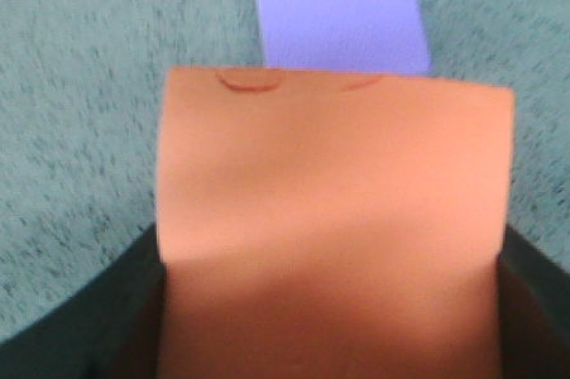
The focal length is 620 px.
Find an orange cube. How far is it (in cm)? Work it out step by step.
Pixel: (336, 257)
Edges: (161, 255), (496, 258)
Size in pixels = √((496 - 161)² + (258 - 255)²) = 335 px
Real size ≈ 5.3 cm
Distance from the camera = focal length · real size / size in pixels = 620 · 5.3 / 335 = 9.8 cm
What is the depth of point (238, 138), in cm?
9.7
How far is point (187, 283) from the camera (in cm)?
9.5
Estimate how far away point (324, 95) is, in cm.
9.9
